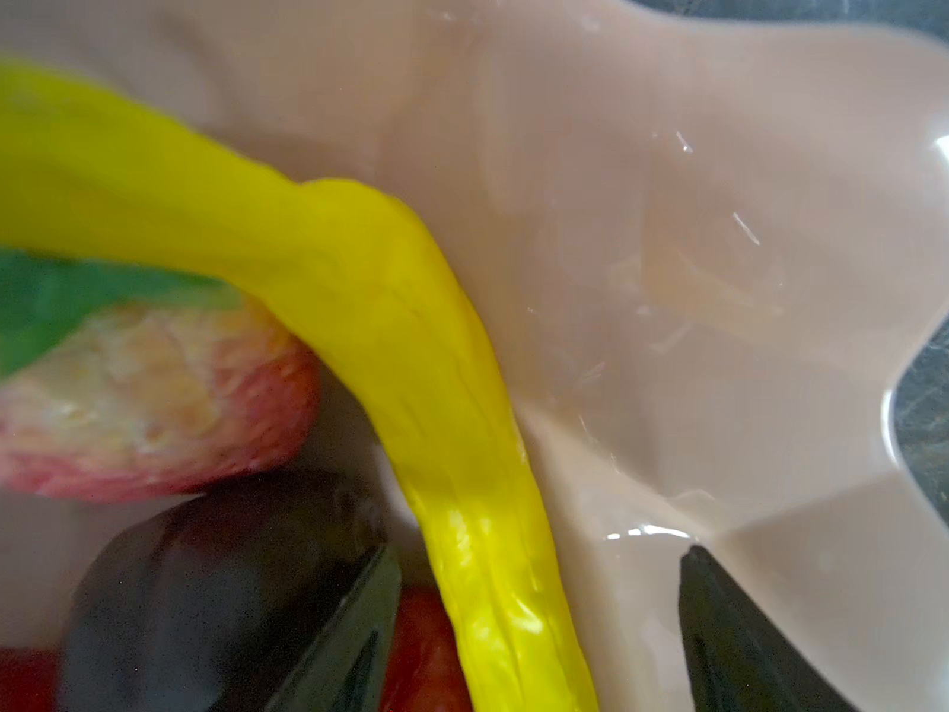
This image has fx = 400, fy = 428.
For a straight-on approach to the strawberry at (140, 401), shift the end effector 6.6 cm left and 4.9 cm up.
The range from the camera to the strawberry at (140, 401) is 6.8 cm.
